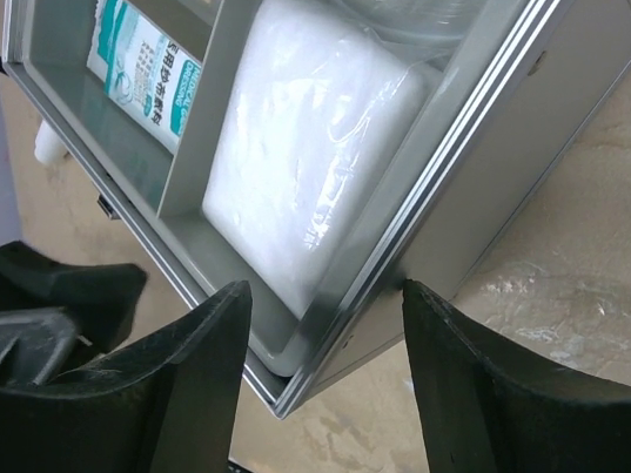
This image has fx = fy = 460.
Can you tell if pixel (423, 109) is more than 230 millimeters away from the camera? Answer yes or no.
No
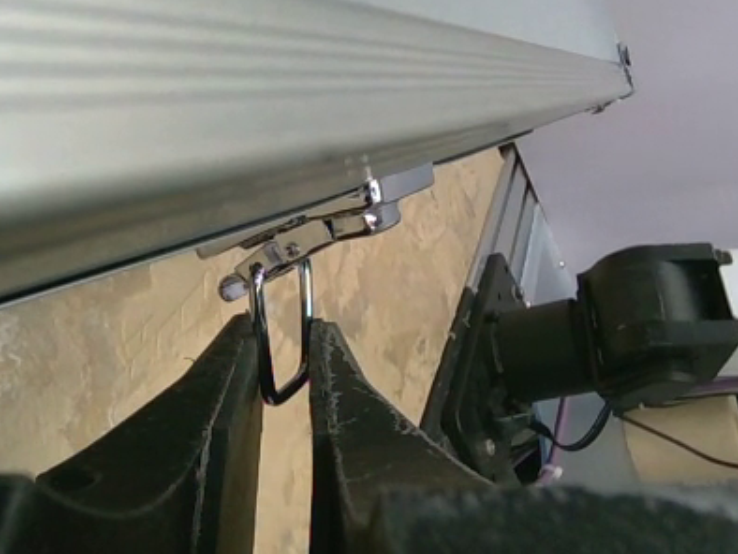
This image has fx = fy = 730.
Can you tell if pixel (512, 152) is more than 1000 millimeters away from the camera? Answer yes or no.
No
